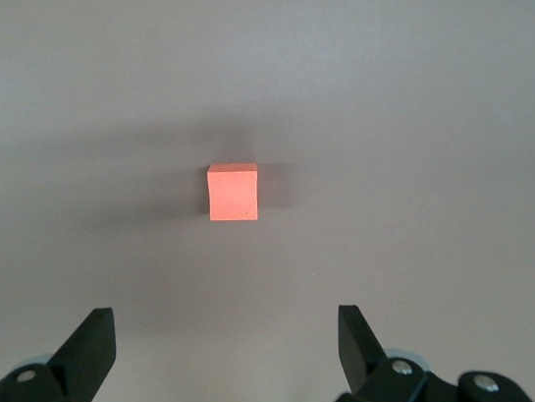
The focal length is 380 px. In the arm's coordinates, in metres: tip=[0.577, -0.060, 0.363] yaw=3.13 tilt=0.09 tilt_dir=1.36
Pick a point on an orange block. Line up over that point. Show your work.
Orange block: at (233, 192)
Going straight down, the gripper lands at: (244, 172)
Error right in the picture ≈ -0.015 m
Error up in the picture ≈ -0.024 m
Picture right, in the arm's axes = (cos(yaw), sin(yaw)) = (cos(3.13), sin(3.13)) = (-1.000, 0.012)
Picture up, in the arm's axes = (-sin(yaw), cos(yaw)) = (-0.012, -1.000)
Move = error right · picture right + error up · picture up = -0.015 · (-1.000, 0.012) + (-0.024) · (-0.012, -1.000) = (0.015, 0.024) m
Goal = tip + move = (0.577, -0.060) + (0.015, 0.024) = (0.592, -0.036) m
Length of the move = √(0.015² + 0.024²) = 0.028 m
Lined up before moving (within 0.02 m)? 0.028 ≥ 0.02, so no
